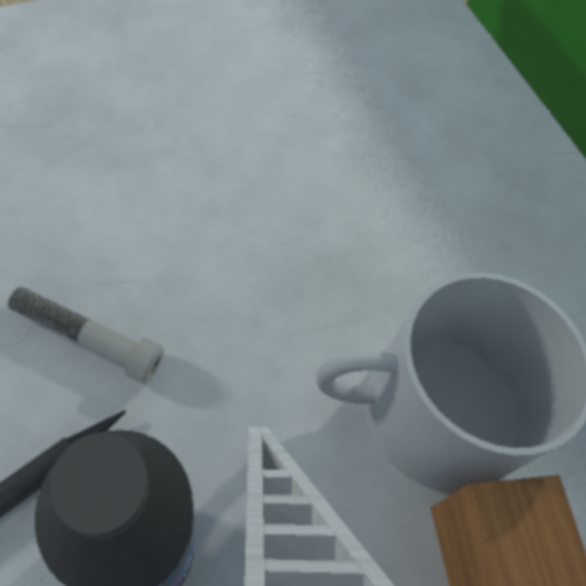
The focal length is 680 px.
Give me the side offset to the bolt at pixel (90, 334), measured from the fingertips.
0.063 m left.
Give me the side offset to the mug at pixel (476, 377), measured from the fingertips.
0.167 m right.
Give me the side offset to the bottle at pixel (108, 505), measured from the fingertips.
0.012 m left.
Give me the side offset to the block at pixel (515, 555), measured from the fingertips.
0.150 m right.
Give me the side offset to the marker at pixel (7, 495), measured from the fingertips.
0.095 m left.
Give me the side offset to point (528, 450), measured from the fingertips.
0.156 m right.
what's the forward distance to the mug at pixel (476, 377) from the fingertips along the approach axis
Roughly 0.252 m.
